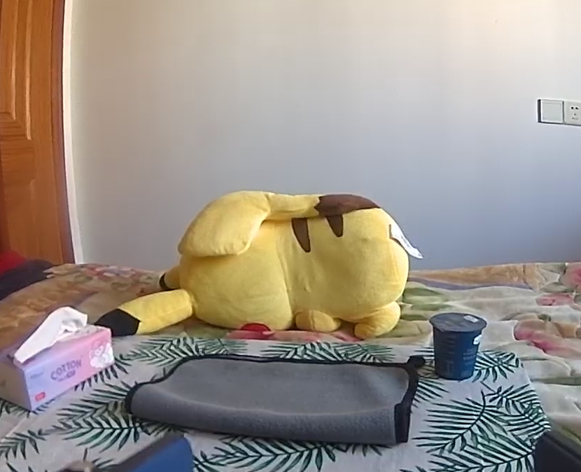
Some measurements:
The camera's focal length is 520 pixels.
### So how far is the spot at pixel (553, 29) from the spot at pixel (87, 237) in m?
1.9 meters

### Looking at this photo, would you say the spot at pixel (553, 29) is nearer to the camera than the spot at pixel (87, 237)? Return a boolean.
true

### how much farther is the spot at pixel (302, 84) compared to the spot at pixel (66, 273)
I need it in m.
0.7 meters

